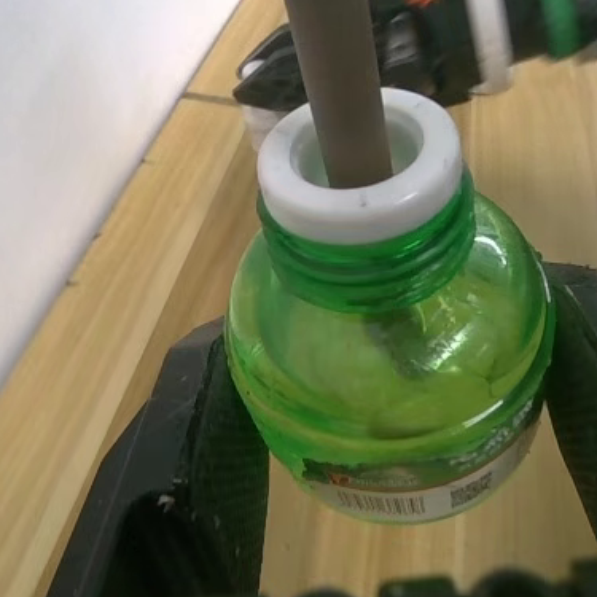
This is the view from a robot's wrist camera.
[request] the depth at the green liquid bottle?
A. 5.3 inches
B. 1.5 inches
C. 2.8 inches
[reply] C.
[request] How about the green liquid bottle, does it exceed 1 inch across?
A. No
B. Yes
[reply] B.
